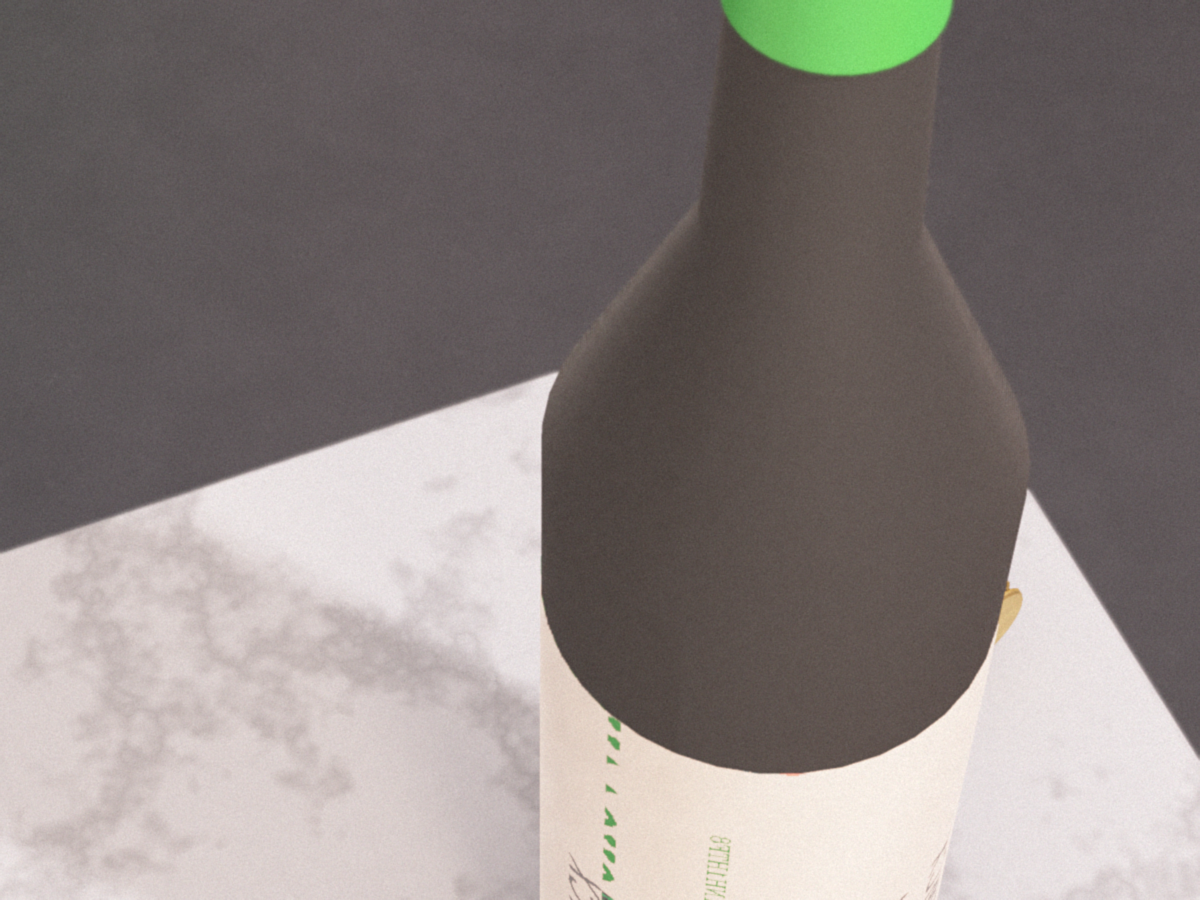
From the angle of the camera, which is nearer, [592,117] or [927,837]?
[927,837]

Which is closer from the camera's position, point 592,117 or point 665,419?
point 665,419

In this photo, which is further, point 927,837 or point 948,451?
point 927,837

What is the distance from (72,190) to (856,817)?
1.45 metres

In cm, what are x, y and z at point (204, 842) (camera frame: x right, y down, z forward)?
(-8.3, 8.3, 63.2)

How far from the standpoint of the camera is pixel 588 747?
1.614 ft

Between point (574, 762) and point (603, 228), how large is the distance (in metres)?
1.38

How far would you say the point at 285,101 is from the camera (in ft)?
6.31

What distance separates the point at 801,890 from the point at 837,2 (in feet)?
0.61

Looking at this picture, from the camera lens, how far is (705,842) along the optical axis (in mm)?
491

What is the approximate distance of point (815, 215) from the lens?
398 millimetres

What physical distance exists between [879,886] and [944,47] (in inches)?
59.00

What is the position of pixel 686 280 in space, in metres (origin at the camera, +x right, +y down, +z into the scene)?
(0.012, -0.024, 0.424)

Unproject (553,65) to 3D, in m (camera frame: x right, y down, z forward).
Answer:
(-0.030, -0.250, 1.946)

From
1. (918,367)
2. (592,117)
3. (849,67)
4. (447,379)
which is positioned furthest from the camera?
(592,117)

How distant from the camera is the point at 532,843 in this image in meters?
0.63

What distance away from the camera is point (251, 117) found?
1.91 meters

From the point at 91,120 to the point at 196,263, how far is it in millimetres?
141

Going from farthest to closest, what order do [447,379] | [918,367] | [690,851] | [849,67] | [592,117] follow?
1. [592,117]
2. [447,379]
3. [690,851]
4. [918,367]
5. [849,67]

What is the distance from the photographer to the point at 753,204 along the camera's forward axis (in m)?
0.40

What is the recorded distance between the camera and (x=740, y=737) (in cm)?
46.3

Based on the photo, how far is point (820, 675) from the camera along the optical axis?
448 millimetres
